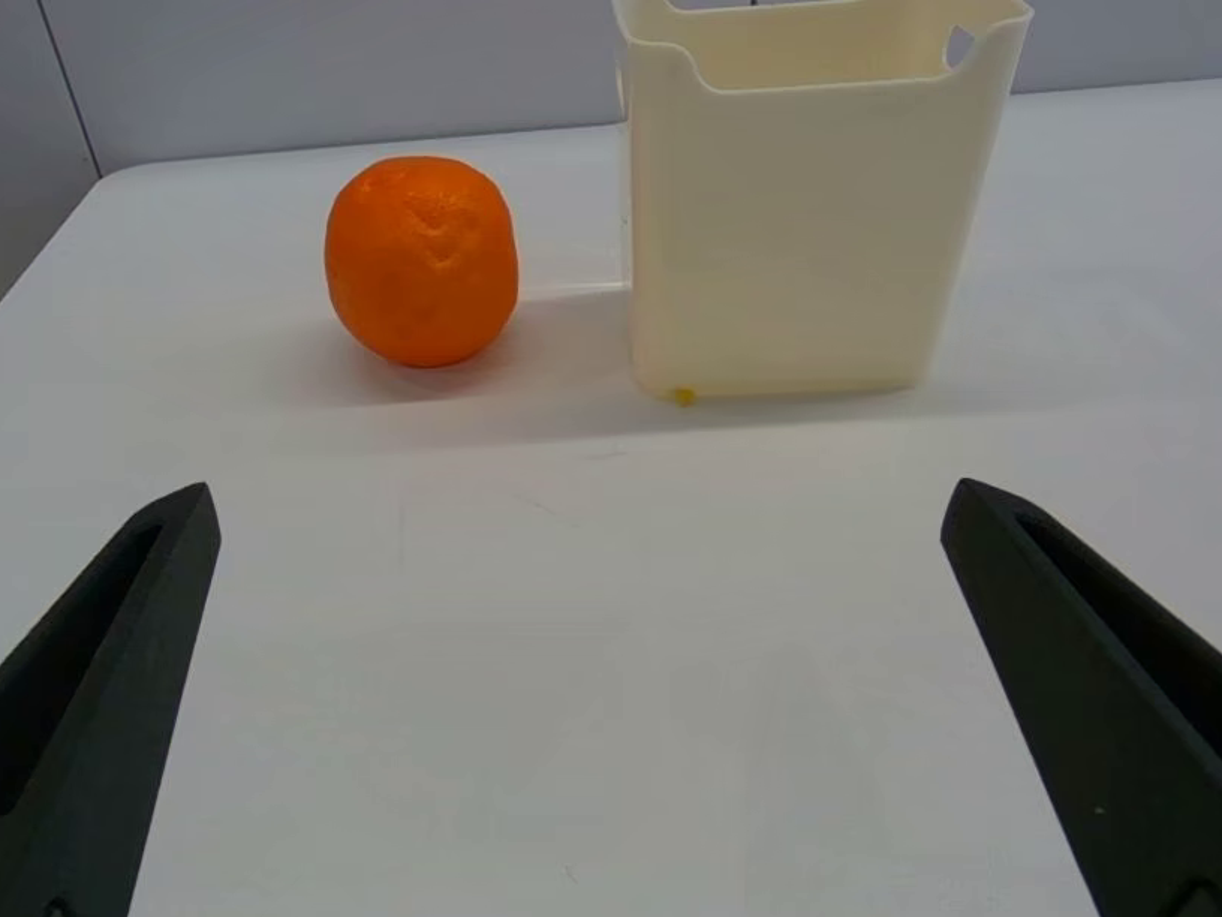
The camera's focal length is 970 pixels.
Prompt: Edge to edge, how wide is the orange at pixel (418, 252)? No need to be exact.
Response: 0.07 m.

